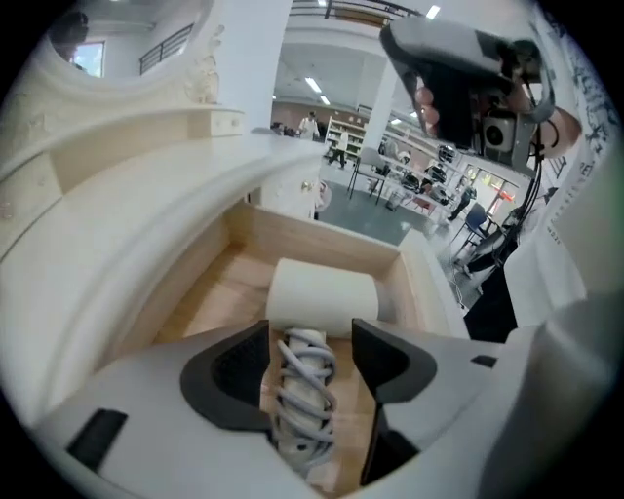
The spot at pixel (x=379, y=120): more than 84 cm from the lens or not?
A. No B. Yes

B. Yes

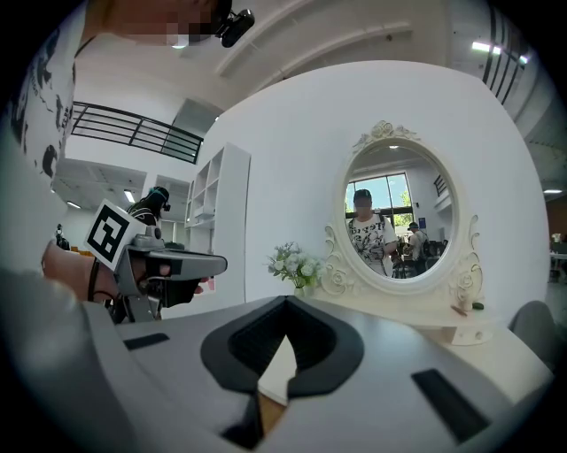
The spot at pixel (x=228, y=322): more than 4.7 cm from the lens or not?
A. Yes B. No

A. Yes

